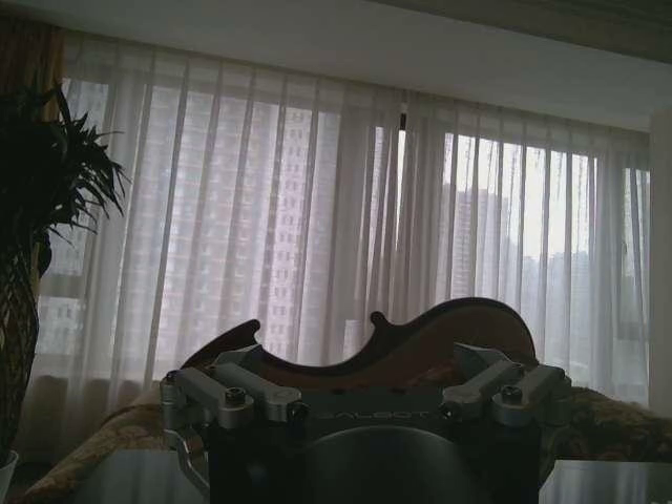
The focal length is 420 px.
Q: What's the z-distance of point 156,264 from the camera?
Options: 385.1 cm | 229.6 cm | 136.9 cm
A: 229.6 cm
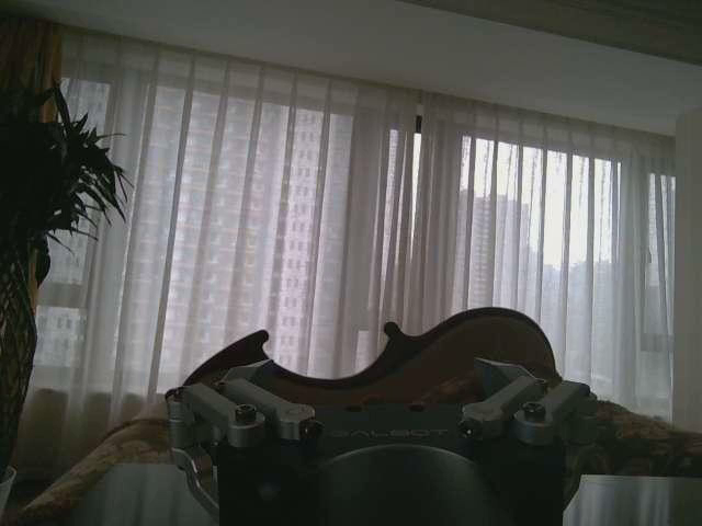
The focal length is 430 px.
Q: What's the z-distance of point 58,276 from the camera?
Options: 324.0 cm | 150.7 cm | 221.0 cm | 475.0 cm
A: 221.0 cm
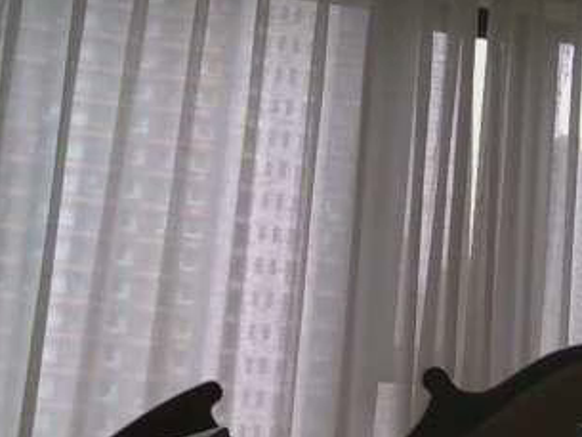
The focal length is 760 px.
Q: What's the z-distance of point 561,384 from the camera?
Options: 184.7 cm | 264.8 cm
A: 184.7 cm
